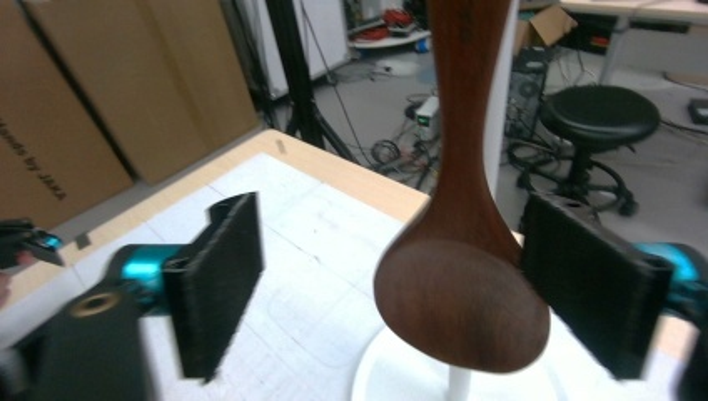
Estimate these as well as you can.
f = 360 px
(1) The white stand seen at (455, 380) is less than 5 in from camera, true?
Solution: no
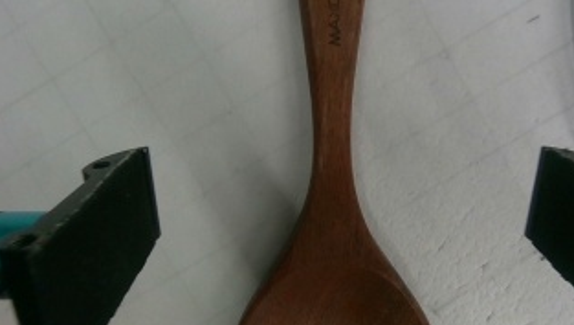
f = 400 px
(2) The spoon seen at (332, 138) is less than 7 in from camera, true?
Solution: yes
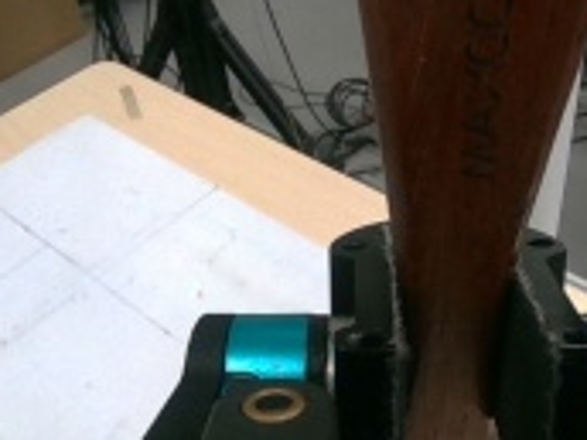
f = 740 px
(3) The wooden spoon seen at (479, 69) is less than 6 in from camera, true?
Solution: yes
